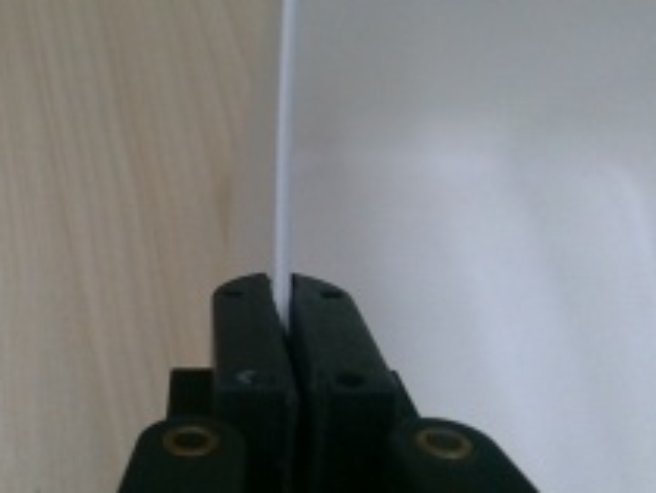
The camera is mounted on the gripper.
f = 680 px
(1) Does the spot at <365, 193> sit beyond the 100 millimetres mark from the camera? (Y/N)
Solution: Y
(2) Does the spot at <553, 331> sit beyond the 120 millimetres mark from the camera? (Y/N)
Solution: Y
(3) Does the spot at <67, 394> sit beyond the 460 millimetres mark from the camera? (Y/N)
Solution: N
(4) Does the spot at <287, 306> sit beyond the 50 millimetres mark from the camera? (Y/N)
Solution: Y
(5) Does the spot at <205, 193> sit beyond the 300 millimetres mark from the camera? (Y/N)
Solution: N
(6) Does the spot at <475, 362> sit beyond the 300 millimetres mark from the camera? (Y/N)
Solution: N
